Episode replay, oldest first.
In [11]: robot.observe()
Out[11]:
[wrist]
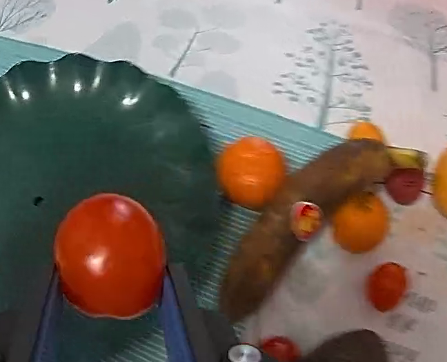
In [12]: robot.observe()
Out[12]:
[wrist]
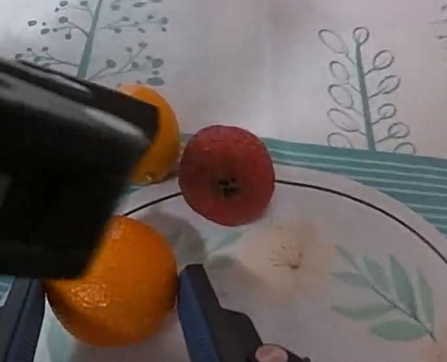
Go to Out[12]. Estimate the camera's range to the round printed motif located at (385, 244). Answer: 14.6 centimeters from the camera.
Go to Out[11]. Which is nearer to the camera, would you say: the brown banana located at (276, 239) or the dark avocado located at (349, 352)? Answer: That would be the dark avocado.
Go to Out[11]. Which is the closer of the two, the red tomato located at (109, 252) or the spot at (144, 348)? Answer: The red tomato located at (109, 252), it seems.
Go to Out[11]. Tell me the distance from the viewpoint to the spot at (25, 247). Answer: That's 25.9 centimeters.
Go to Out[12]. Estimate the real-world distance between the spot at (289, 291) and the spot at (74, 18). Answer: About 17.0 centimeters, straight-line.
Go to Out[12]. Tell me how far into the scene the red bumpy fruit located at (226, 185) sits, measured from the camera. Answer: 13.1 centimeters or so.
